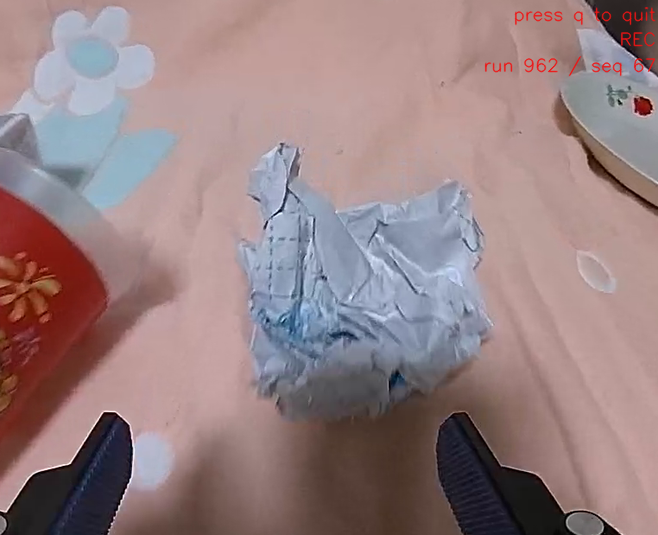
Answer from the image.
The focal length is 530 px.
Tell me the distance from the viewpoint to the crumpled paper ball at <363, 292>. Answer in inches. 7.1 inches.
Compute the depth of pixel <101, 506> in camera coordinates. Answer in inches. 3.5 inches.
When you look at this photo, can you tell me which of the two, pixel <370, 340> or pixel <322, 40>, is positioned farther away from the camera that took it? Pixel <322, 40>.
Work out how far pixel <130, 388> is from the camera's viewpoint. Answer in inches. 7.6 inches.
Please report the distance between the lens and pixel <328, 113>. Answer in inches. 13.3 inches.
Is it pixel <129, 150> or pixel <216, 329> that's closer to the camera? Pixel <216, 329>.
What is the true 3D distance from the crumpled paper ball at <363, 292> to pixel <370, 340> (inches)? 0.9 inches.
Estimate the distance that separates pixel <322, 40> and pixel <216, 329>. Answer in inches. 9.2 inches.
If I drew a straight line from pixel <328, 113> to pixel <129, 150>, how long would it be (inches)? 5.2 inches.
